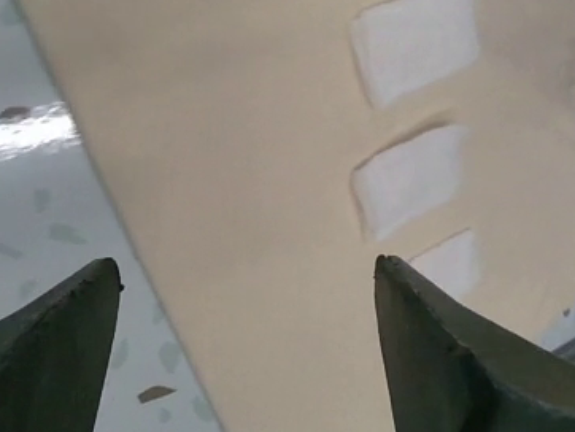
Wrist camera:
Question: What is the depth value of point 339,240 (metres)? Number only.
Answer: 0.316

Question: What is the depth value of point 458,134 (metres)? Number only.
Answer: 0.333

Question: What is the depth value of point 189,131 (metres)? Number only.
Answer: 0.246

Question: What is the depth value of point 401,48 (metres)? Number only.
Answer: 0.286

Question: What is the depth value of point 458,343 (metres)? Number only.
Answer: 0.093

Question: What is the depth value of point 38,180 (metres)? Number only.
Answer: 0.223

